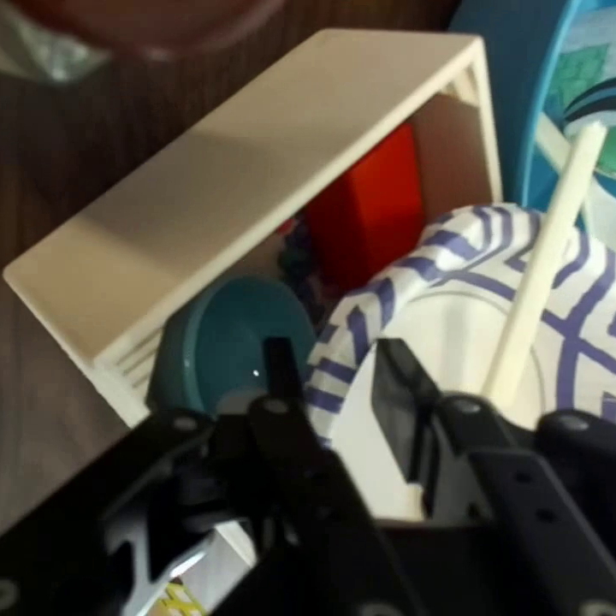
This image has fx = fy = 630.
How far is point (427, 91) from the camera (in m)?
0.155
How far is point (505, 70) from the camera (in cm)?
19.3
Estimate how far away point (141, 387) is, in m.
0.141
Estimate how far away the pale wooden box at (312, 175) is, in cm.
16.1
